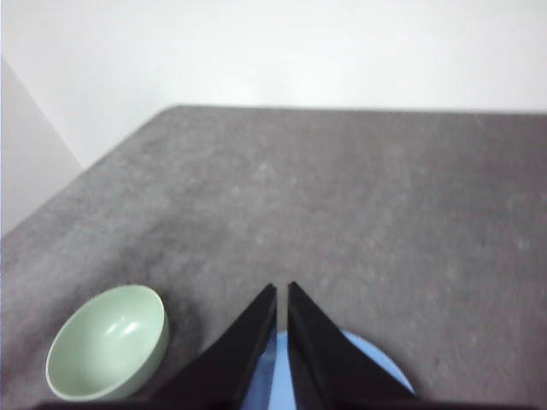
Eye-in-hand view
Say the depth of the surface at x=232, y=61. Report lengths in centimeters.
88.9 cm

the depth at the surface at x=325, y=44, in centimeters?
76.1 cm

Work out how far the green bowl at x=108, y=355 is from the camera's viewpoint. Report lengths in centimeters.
49.2 cm

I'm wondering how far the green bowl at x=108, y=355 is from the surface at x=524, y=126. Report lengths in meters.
0.704 m

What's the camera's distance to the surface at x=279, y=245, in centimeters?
57.1 cm

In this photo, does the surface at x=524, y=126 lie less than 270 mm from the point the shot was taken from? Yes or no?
No

